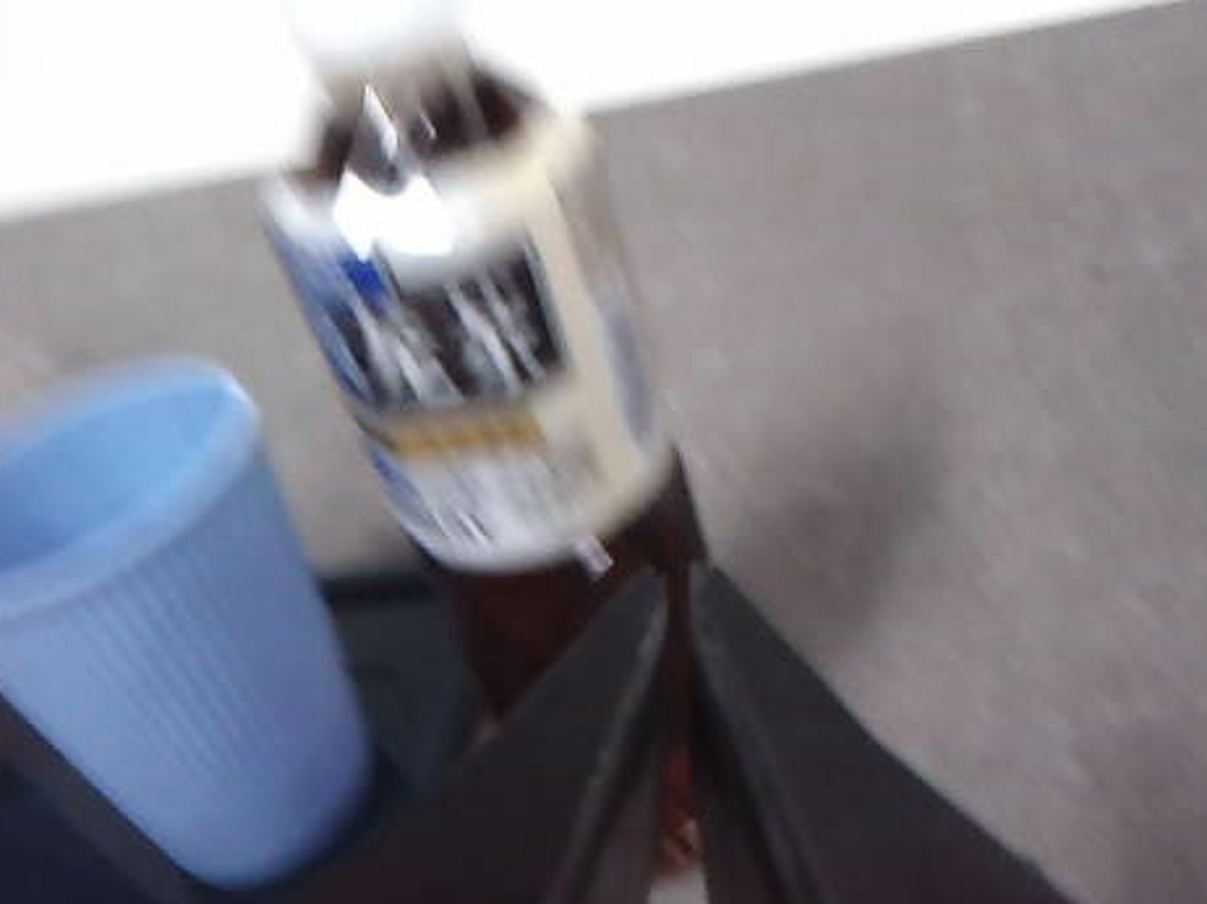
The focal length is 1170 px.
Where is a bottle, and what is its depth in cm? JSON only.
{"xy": [445, 236], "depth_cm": 18.9}
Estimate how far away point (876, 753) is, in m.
0.084
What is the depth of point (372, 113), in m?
0.193
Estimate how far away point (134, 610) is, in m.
0.250
